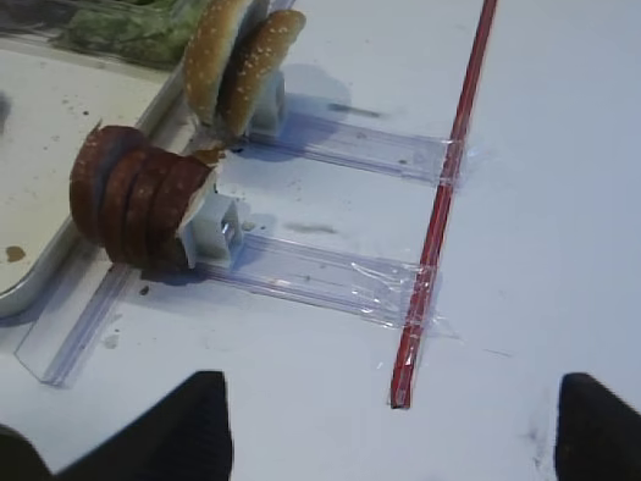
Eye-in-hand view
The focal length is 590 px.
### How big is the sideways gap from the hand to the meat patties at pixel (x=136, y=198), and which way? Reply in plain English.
Around 12.4 cm left.

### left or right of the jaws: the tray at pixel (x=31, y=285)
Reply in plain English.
left

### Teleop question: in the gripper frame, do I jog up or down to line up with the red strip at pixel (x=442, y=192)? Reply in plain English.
Move the gripper down.

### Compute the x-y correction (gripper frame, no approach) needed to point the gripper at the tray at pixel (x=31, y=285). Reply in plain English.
You'd move 18.4 cm left and 5.4 cm down.

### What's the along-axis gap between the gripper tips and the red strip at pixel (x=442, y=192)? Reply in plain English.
Looks like 27.3 cm.

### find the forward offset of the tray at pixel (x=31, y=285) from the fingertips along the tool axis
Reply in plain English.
18.2 cm along the approach axis.

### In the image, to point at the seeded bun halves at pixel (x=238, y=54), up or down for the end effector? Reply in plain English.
It's up.

